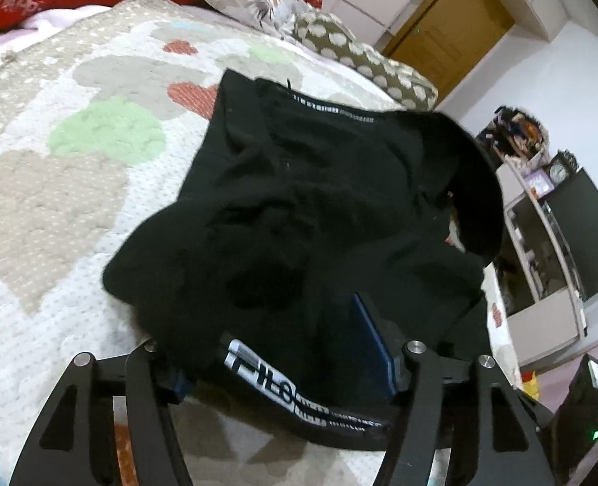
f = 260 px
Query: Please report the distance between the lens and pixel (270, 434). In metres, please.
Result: Around 0.102 m.
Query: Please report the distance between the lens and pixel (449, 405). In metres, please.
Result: Around 0.067 m.
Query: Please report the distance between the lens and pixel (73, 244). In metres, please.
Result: Around 0.096 m.
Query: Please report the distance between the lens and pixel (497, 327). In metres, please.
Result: Around 0.289 m.
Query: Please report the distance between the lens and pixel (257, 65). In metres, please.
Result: Around 0.286 m.
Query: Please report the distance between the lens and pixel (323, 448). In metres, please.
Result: Around 0.110 m.
